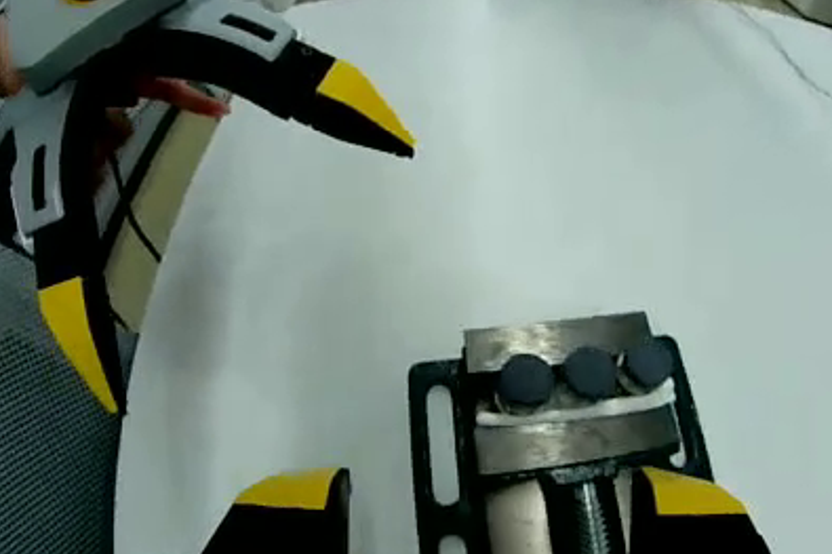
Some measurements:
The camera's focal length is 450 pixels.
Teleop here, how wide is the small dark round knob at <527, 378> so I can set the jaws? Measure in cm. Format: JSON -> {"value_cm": 1.9}
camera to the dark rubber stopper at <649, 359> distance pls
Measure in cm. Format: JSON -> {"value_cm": 14.9}
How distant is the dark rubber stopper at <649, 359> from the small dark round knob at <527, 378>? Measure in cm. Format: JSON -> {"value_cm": 4.5}
